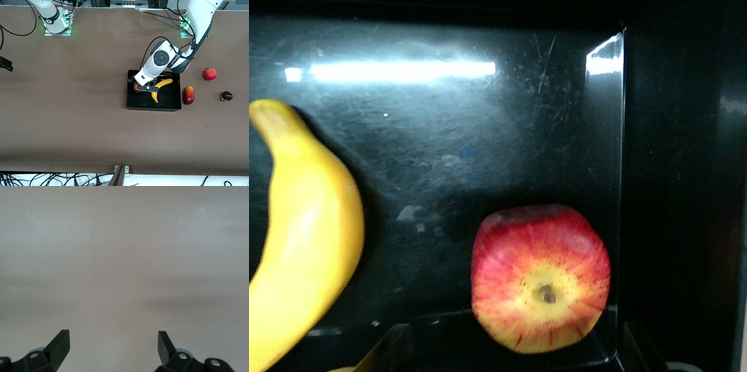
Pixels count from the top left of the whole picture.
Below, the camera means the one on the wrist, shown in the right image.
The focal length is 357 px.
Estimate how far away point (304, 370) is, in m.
0.20
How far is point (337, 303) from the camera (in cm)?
19.9
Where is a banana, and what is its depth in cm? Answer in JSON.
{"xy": [302, 247], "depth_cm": 15.9}
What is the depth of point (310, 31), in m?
0.17
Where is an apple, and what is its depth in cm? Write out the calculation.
Location: (541, 278)
Endpoints: (471, 279), (609, 279)
Span in the image = 609 - 471 = 138 px
Physical span ≈ 6.2 cm
Distance = focal length × physical span / span in the image = 357 × 6.2 / 138 = 16.0 cm
